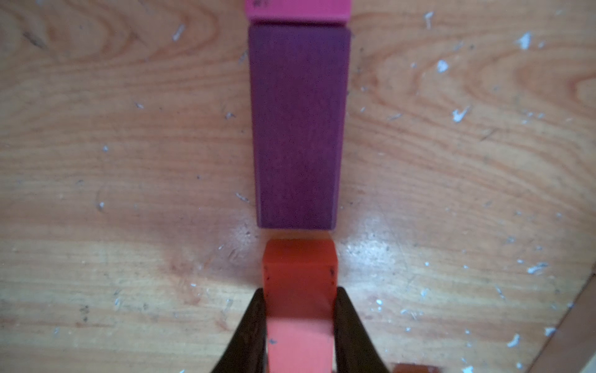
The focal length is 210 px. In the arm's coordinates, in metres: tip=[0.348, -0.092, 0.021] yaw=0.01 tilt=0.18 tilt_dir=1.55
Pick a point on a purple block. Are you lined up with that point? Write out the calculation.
Purple block: at (295, 202)
Spot straight below the gripper: (301, 298)
Error right in the picture ≈ -0.002 m
Error up in the picture ≈ 0.048 m
Picture right, in the arm's axes = (cos(yaw), sin(yaw)) = (cos(0.01), sin(0.01)) = (1.000, 0.010)
Picture up, in the arm's axes = (-sin(yaw), cos(yaw)) = (-0.010, 1.000)
Move = error right × picture right + error up × picture up = -0.002 × (1.000, 0.010) + 0.048 × (-0.010, 1.000) = (-0.002, 0.048) m
New position = tip + move = (0.348, -0.092) + (-0.002, 0.048) = (0.346, -0.044) m
Length of the move = √((-0.002)² + 0.048²) = 0.048 m
Lined up (within 0.02 m)? 0.048 ≥ 0.02, so no
